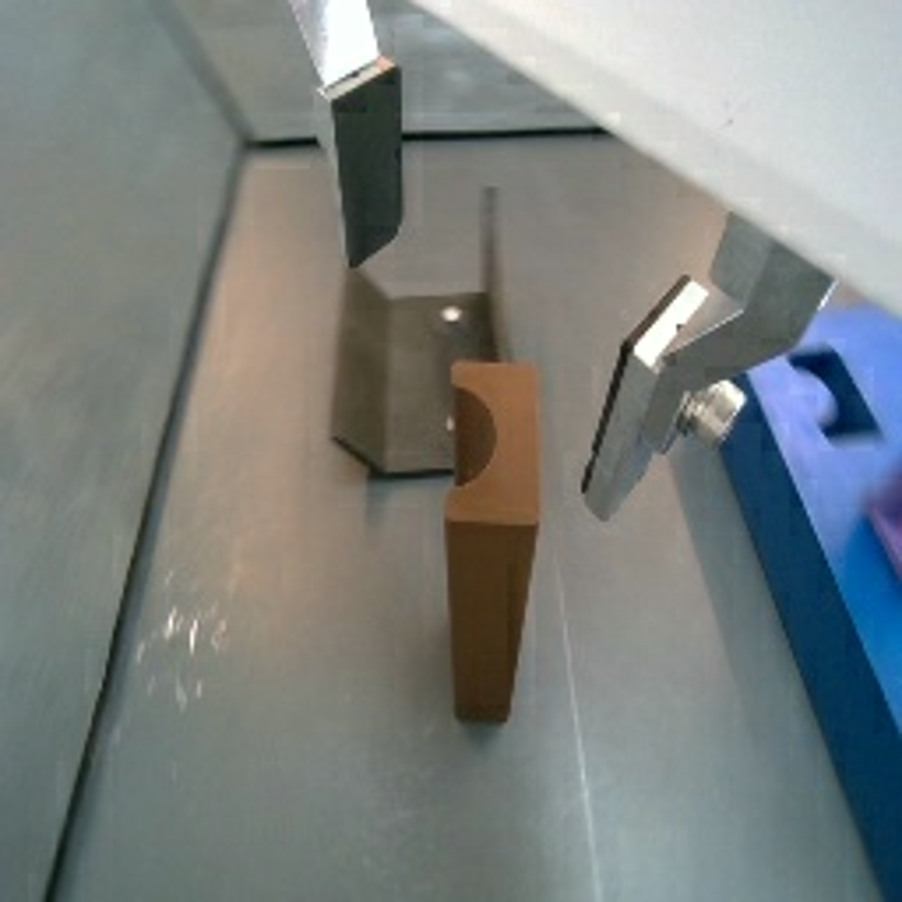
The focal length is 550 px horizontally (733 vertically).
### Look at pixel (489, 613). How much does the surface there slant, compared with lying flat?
90°

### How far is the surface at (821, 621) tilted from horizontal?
90°

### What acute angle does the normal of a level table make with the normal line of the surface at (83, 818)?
0°

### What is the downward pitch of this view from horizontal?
54°

